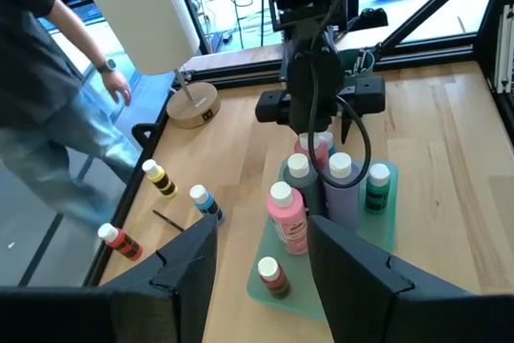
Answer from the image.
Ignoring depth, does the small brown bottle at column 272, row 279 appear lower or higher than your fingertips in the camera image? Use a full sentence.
In the camera image, the small brown bottle at column 272, row 279 appears lower than the fingertips.
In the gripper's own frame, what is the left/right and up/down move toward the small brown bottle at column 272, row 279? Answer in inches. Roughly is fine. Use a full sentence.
The gripper should go 2 in to the right and 9 in down.
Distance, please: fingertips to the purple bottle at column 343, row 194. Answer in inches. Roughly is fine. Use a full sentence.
Measured from the fingertips, the purple bottle at column 343, row 194 is 13 in away.
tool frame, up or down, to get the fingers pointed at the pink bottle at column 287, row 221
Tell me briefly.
Go down.
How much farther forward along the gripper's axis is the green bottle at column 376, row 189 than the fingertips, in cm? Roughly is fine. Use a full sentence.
Along the tool axis, the green bottle at column 376, row 189 sits beyond the tool tip by 32 cm.
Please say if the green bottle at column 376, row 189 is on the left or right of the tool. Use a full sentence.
The lateral correction needed for the green bottle at column 376, row 189 is to the right.
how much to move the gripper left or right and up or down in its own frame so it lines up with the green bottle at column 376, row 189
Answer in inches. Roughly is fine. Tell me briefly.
Go 8 in to the right and 5 in down.
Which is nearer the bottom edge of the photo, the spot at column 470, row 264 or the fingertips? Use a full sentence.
The spot at column 470, row 264 is closer to the bottom edge than the fingertips.
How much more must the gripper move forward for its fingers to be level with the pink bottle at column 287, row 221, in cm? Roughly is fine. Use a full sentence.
The remaining forward travel before the fingers are even with the pink bottle at column 287, row 221 is 27 cm.
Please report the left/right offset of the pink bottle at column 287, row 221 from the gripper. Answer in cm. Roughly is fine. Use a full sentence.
The sideways correction needed to align the end effector with the pink bottle at column 287, row 221 is 6 cm to the right.
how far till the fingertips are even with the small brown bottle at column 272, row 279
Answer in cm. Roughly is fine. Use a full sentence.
Moving straight along its axis, the tool tip reaches the level of the small brown bottle at column 272, row 279 after 24 cm.
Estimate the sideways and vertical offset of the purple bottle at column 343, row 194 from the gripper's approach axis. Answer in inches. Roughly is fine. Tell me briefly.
Go 5 in to the right and 4 in down.
